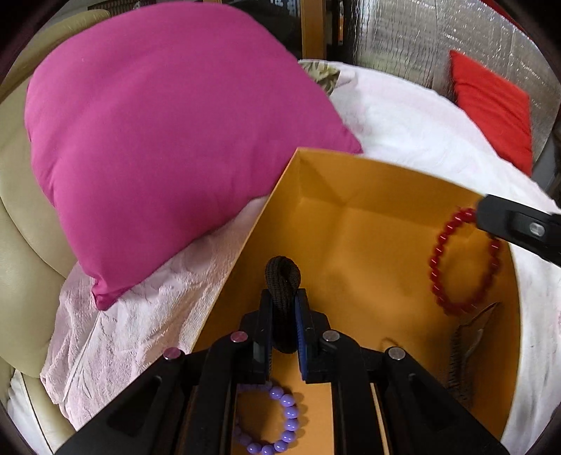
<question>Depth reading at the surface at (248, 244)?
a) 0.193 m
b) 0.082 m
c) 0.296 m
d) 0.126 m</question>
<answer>d</answer>
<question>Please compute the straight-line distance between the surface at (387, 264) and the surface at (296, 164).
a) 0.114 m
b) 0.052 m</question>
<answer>a</answer>
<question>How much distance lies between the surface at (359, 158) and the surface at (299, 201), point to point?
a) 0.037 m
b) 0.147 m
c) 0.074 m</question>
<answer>c</answer>
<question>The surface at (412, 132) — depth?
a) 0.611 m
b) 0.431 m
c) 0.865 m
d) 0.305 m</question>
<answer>d</answer>
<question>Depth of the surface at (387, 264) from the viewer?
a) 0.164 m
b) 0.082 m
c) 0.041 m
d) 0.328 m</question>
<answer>a</answer>
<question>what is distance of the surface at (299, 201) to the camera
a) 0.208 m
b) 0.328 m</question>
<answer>a</answer>
